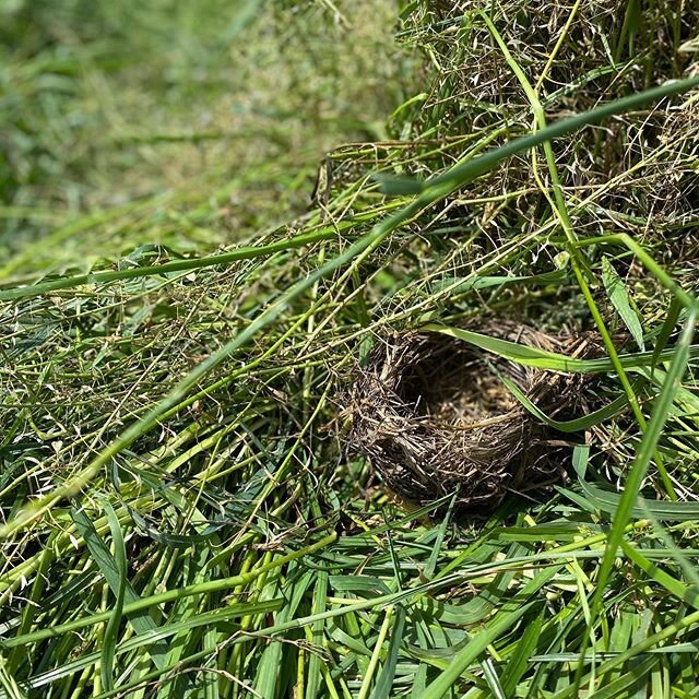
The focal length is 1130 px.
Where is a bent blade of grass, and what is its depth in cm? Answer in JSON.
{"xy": [638, 473], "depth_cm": 41.9}
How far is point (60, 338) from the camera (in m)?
0.57
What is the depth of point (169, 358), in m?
0.57
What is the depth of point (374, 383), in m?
0.56
